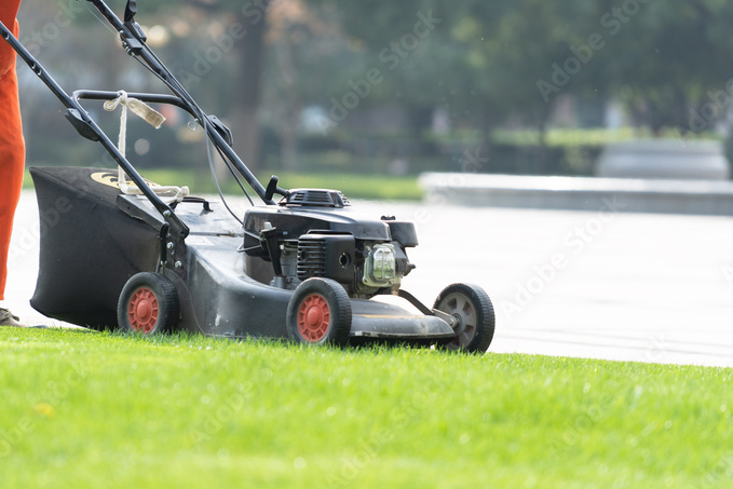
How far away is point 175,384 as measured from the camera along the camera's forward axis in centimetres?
805

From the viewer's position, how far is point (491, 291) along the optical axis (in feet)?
64.0

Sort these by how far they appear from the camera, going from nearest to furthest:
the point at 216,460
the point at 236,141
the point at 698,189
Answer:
the point at 216,460 < the point at 698,189 < the point at 236,141

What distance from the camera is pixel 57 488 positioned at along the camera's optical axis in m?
6.48

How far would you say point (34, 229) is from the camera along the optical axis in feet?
94.5

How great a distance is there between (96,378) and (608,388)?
68.2 inches

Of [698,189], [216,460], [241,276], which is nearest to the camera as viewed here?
[216,460]

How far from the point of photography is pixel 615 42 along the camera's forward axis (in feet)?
225

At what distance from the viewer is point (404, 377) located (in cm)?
861

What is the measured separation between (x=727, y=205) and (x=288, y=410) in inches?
1302

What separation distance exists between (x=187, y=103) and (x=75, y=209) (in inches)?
25.8

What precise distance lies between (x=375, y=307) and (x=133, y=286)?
1355 millimetres

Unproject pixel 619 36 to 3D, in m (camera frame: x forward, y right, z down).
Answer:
(67.33, 5.83, -4.81)

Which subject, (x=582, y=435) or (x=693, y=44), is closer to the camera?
(x=582, y=435)

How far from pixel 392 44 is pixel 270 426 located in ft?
210

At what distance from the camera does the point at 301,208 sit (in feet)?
35.3

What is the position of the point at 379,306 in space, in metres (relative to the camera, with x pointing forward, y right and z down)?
(10.42, 0.05, 0.22)

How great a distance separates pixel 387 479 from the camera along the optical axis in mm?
6835

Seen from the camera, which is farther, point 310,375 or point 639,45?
point 639,45

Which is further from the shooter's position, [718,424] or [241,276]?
[241,276]

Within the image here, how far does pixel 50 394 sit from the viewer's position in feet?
25.4

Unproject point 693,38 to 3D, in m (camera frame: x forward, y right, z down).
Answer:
(69.25, 7.76, -4.89)

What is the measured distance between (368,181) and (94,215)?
193ft
